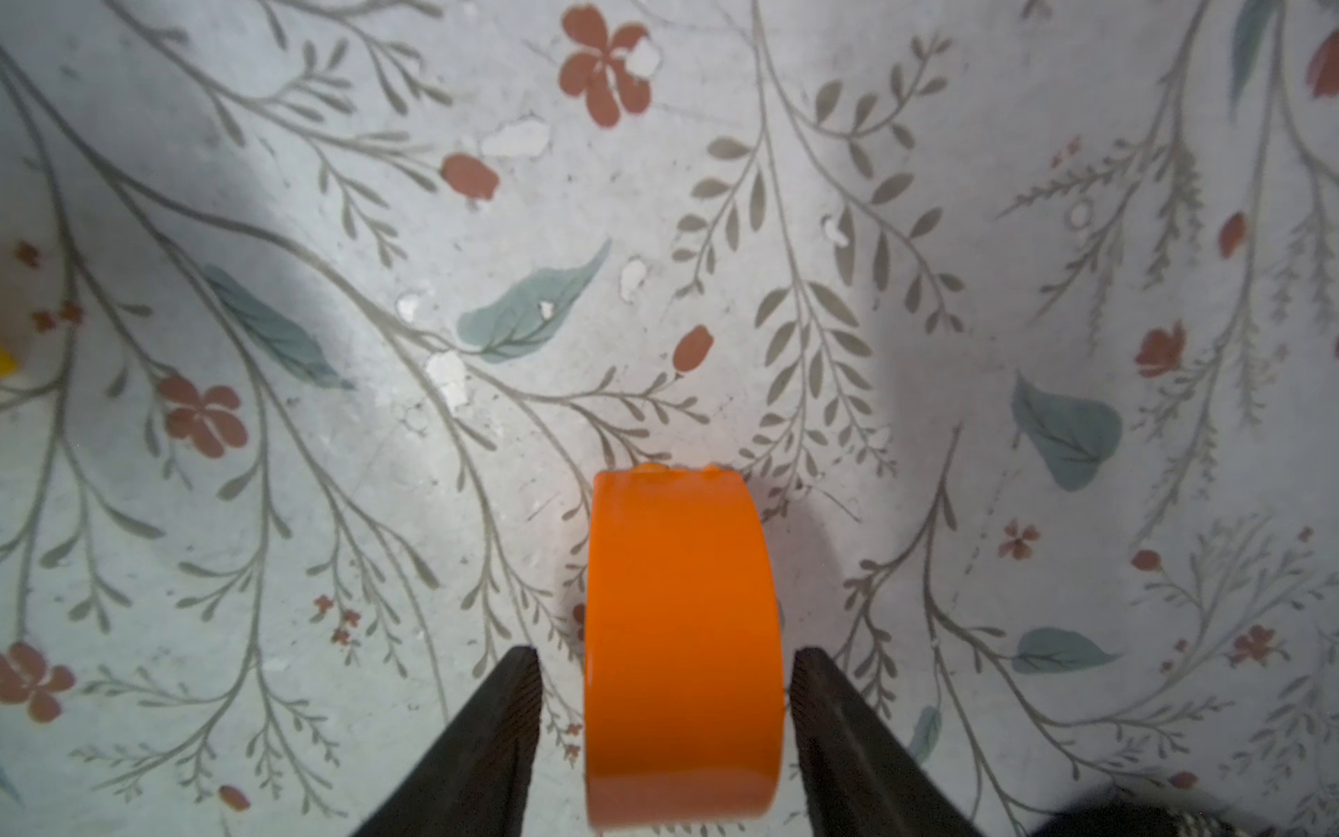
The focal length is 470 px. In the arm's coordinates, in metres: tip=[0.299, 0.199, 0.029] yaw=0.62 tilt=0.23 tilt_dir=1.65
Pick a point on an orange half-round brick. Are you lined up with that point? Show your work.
Orange half-round brick: at (682, 651)
Spot straight below the gripper: (667, 676)
Gap right in the picture: about 0.000 m
Gap up in the picture: about 0.019 m
Picture right, in the arm's axes = (cos(yaw), sin(yaw)) = (cos(0.62), sin(0.62)) = (0.814, 0.581)
Picture up, in the arm's axes = (-sin(yaw), cos(yaw)) = (-0.581, 0.814)
Move = gap right * picture right + gap up * picture up = 0.000 * (0.814, 0.581) + 0.019 * (-0.581, 0.814) = (-0.011, 0.015) m
Target = tip + move = (0.299, 0.199) + (-0.011, 0.015) = (0.288, 0.214) m
Length of the move = sqrt((-0.011)^2 + 0.015^2) = 0.019 m
Lined up (within 0.02 m)? 0.019 < 0.02, so yes
